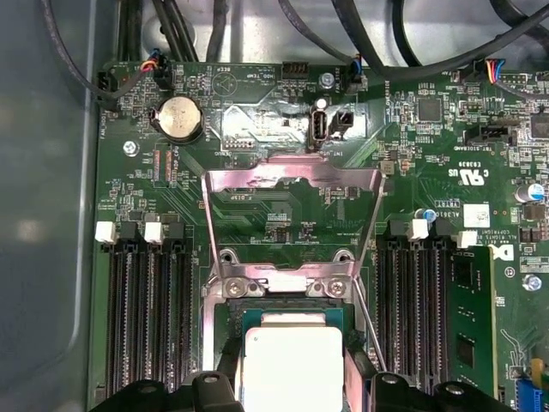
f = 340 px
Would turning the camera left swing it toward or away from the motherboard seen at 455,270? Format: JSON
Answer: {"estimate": "away from"}
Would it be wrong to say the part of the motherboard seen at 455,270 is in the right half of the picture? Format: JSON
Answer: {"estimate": "no"}
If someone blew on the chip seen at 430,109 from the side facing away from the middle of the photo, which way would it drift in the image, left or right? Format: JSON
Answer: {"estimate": "left"}
